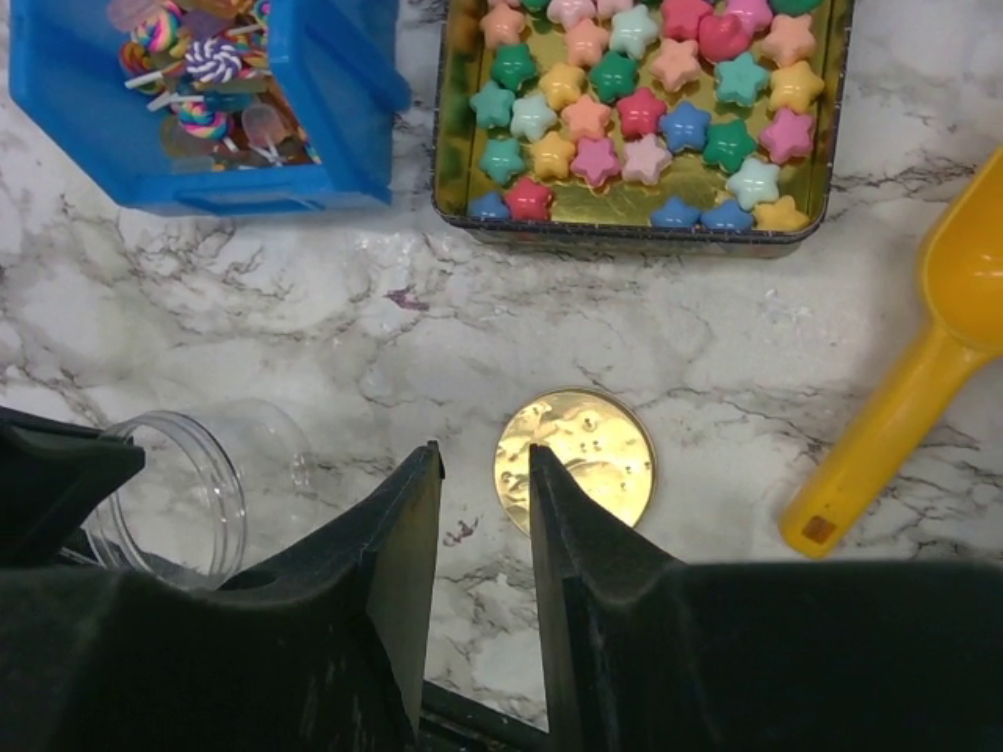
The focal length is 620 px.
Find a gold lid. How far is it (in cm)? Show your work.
Position in the image: (593, 434)
Opposite edges: (495, 465), (654, 453)
Span in pixels = √((654 − 495)² + (465 − 453)²) = 159 px
Physical span ≈ 8.2 cm
Depth = focal length × physical span ÷ span in pixels = 620 × 8.2 ÷ 159 = 32.0 cm
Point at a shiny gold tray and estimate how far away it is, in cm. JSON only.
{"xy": [624, 204], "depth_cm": 30.7}
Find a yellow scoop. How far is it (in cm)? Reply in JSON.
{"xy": [959, 340], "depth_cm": 23.5}
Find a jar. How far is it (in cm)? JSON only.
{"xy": [196, 492], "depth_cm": 39.3}
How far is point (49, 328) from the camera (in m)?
0.426
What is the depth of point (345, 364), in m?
0.360
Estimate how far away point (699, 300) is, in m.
0.303
